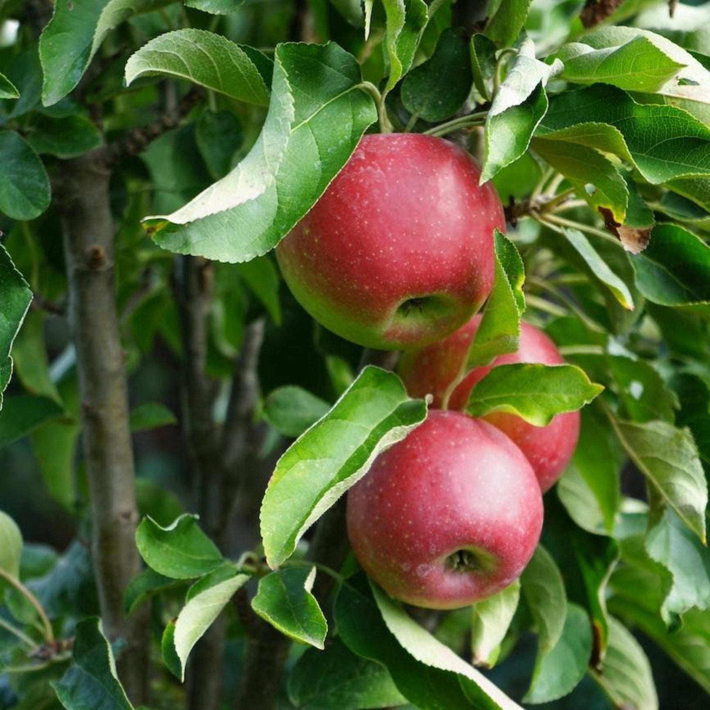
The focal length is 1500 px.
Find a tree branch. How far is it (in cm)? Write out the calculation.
Pixel: (104, 406)
Edge pixels: (78, 159), (133, 700)
Size in pixels = √((133 − 78)² + (700 − 159)²) = 544 px
True size ≈ 24.1 cm
Depth = focal length × true size ÷ size in pixels = 1500 × 24.1 ÷ 544 = 66.5 cm
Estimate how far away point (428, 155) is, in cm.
52.6
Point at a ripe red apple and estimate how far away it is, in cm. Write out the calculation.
Pixel: (397, 244)
Edge pixels: (322, 323), (471, 159)
Size in pixels = √((471 − 322)² + (323 − 159)²) = 222 px
True size ≈ 7.7 cm
Depth = focal length × true size ÷ size in pixels = 1500 × 7.7 ÷ 222 = 52.0 cm
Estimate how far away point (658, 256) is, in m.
0.579
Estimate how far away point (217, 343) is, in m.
0.887
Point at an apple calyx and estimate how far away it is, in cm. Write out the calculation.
Pixel: (470, 561)
Edge pixels: (446, 561), (495, 561)
Size in pixels = 495 − 446 = 49 px
True size ≈ 1.8 cm
Depth = focal length × true size ÷ size in pixels = 1500 × 1.8 ÷ 49 = 55.1 cm
